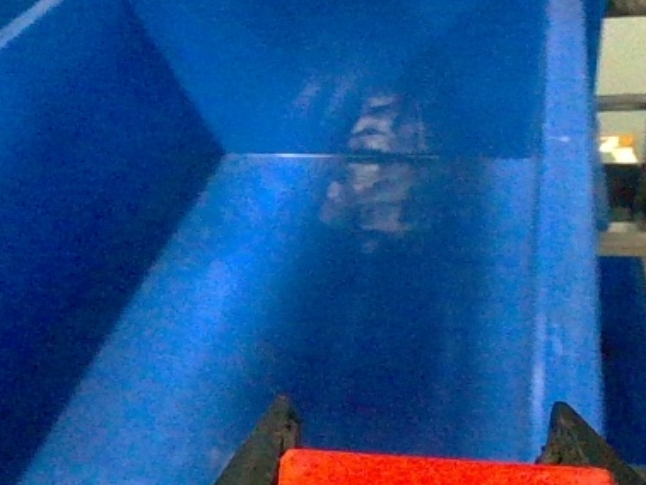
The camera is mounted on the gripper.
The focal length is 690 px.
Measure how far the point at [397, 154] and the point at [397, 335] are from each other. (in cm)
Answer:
about 19.5 centimeters
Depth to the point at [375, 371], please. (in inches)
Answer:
about 16.1 inches
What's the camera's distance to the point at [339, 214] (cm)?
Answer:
about 52.7 centimeters
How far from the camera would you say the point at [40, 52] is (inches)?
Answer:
about 18.1 inches
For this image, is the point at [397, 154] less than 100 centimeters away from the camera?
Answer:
yes
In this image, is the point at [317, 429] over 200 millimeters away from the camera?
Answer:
yes
